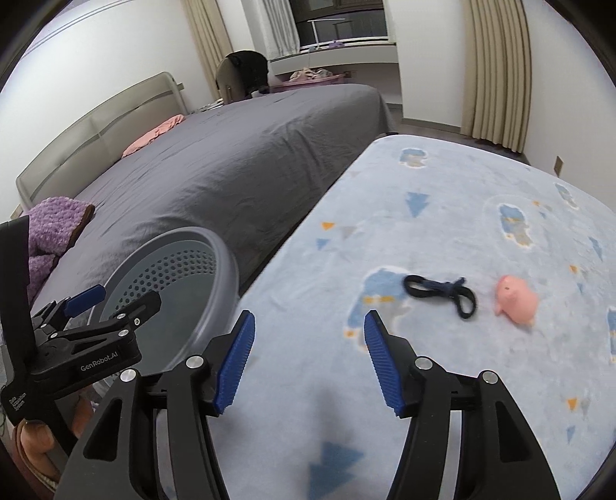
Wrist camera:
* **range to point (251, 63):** 143.3 cm.
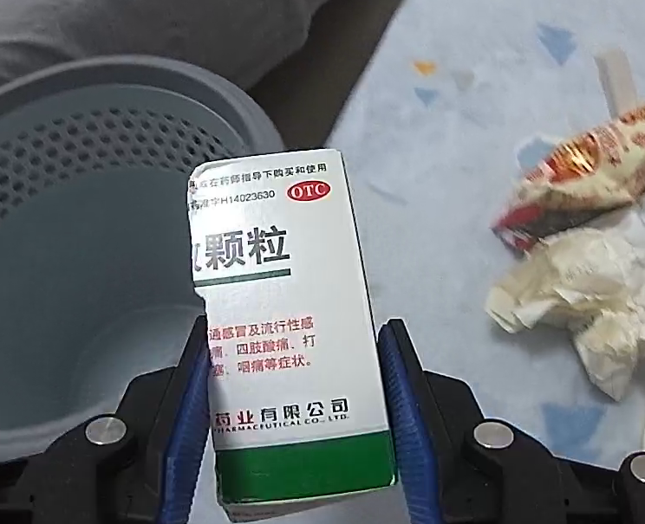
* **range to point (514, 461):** 7.3 cm.
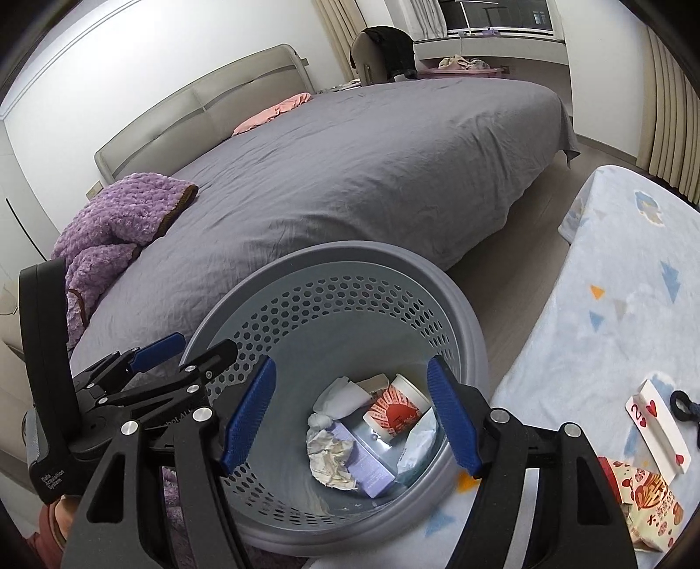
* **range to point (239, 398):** 8.5 cm.
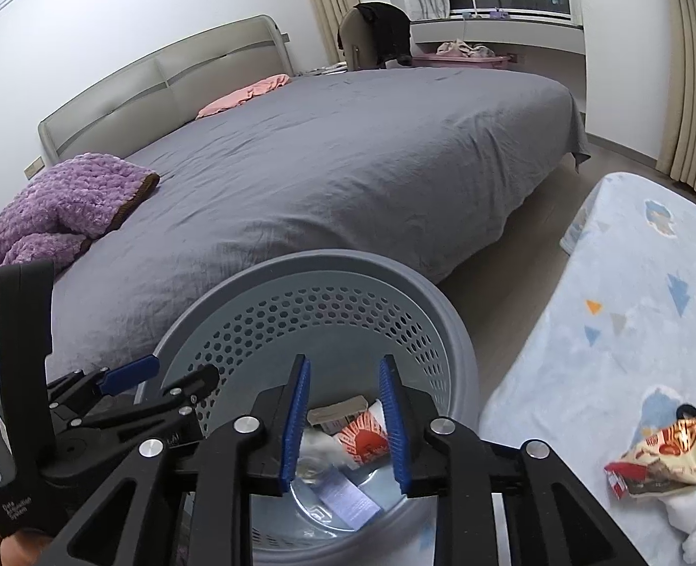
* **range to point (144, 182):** 57.0 cm.
